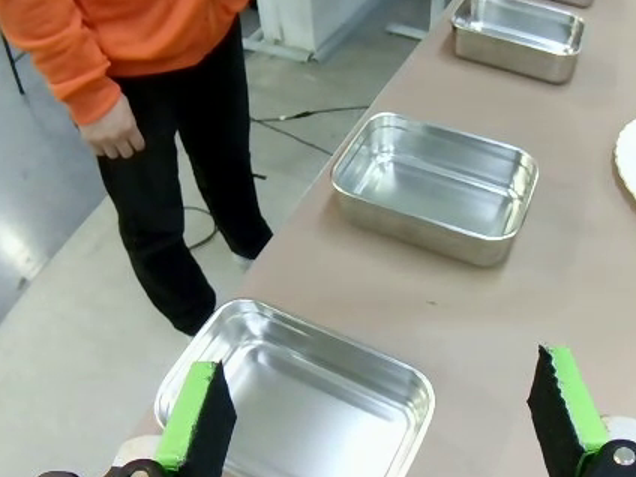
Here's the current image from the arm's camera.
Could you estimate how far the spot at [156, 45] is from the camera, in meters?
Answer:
0.716 meters
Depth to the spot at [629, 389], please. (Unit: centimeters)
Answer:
40.1 centimeters
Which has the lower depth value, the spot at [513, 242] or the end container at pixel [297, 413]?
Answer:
the end container at pixel [297, 413]
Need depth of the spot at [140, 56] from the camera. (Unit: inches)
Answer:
28.3 inches
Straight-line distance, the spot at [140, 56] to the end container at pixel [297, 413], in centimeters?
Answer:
55.1 centimeters
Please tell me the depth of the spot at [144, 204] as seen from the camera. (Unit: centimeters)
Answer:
98.8 centimeters
